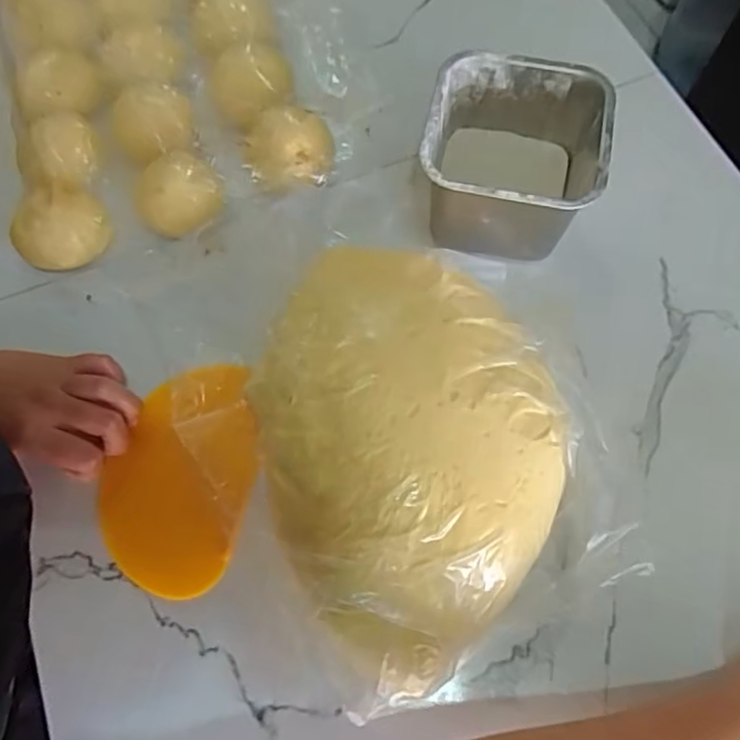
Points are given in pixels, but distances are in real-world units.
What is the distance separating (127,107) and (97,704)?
0.425 meters

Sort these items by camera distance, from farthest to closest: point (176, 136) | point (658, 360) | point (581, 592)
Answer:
point (176, 136), point (658, 360), point (581, 592)

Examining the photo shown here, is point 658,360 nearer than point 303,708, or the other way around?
point 303,708

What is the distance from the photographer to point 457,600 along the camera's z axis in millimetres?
317

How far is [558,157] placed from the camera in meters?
0.454

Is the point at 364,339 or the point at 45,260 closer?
the point at 364,339

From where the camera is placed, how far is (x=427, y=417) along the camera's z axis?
341mm

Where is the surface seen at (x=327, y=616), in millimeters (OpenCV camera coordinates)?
(-24, 135, 330)

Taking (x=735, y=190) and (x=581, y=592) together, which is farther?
(x=735, y=190)

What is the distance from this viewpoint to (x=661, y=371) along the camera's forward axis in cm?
42.4

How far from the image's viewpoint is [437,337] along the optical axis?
363 millimetres

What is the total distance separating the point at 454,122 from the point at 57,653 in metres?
0.453

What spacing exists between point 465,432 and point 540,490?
0.187 feet

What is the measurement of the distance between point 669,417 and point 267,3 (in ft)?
1.490

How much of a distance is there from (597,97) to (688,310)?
0.542ft

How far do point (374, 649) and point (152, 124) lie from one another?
1.357ft

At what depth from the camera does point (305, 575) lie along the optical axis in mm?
330

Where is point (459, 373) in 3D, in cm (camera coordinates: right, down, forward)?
(5.2, 0.2, 35.1)

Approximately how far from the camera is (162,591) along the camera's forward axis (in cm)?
37.2

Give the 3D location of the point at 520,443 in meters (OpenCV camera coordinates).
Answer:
(0.087, 0.042, 0.346)

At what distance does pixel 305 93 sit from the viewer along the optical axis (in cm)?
48.0

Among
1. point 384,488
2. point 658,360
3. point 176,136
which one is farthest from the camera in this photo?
point 176,136

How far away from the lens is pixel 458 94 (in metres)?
0.446
